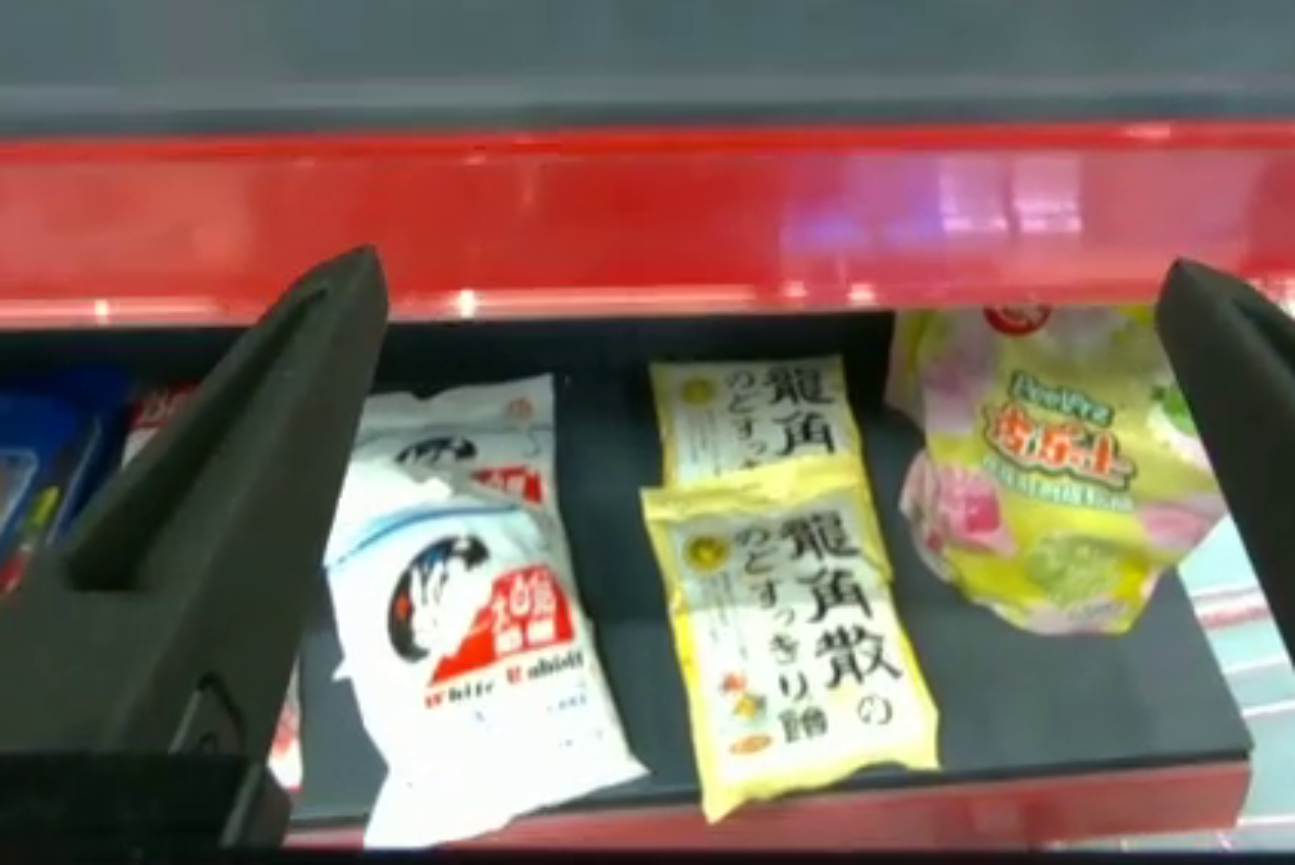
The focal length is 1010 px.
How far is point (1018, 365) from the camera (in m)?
0.444
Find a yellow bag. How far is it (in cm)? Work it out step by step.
Position in the image: (810, 701)
Opposite edges: (758, 469), (824, 783)
Apparent span = sqrt((824 - 758)**2 + (783 - 469)**2) = 321 px
Physical span ~ 15.7 cm
Distance from the camera = focal length * physical span / apparent span = 1010 * 15.7 / 321 = 49.4 cm
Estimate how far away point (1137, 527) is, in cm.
44.1
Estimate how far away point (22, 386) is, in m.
0.553
